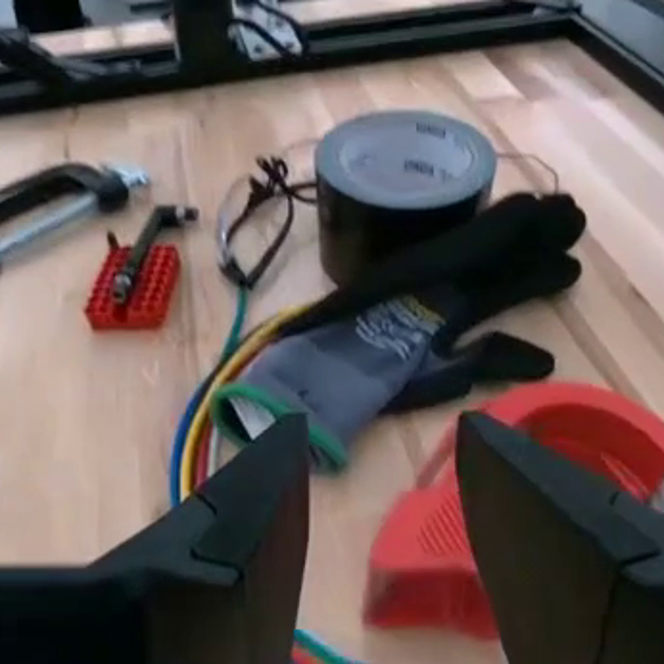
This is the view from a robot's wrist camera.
Prompt: The red tape dispenser at x=425, y=586 right of the gripper?
A. No
B. Yes
Response: B. Yes

Prompt: left shift needed to align gripper with the spool at x=403, y=160?
A. No
B. Yes
Response: A. No

Prompt: What's the distance from my viewpoint to the spool at x=403, y=160?
A. 3.9 in
B. 32.6 in
C. 7.9 in
D. 16.1 in
Response: D. 16.1 in

Prompt: How much does the wrist need to advance for the fingertips to be even with the red tape dispenser at x=425, y=586?
A. 7.0 in
B. 0.8 in
C. 3.4 in
D. 1.6 in
Response: C. 3.4 in

